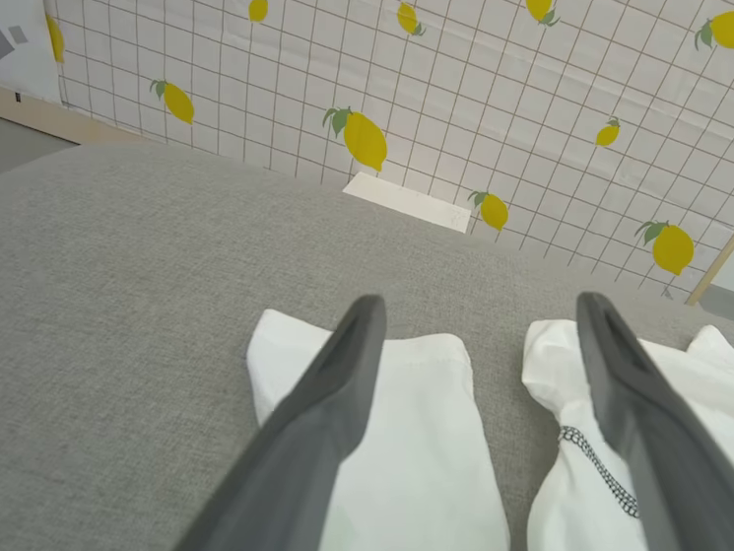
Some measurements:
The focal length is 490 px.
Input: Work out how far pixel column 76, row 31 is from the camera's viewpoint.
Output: Pixel column 76, row 31 appears at a camera distance of 35.5 in.
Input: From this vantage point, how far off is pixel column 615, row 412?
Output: From where the picture was taken, pixel column 615, row 412 is about 2.9 in away.
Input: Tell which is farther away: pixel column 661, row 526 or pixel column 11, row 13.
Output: Between pixel column 661, row 526 and pixel column 11, row 13, the object deeper in the scene is pixel column 11, row 13.
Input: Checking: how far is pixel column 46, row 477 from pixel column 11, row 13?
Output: The actual distance between pixel column 46, row 477 and pixel column 11, row 13 is close to 40.6 in.
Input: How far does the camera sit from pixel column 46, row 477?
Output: Pixel column 46, row 477 lies at roughly 6.8 in from the camera.
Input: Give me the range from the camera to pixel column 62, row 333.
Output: In this image, the depth of pixel column 62, row 333 is roughly 8.8 in.
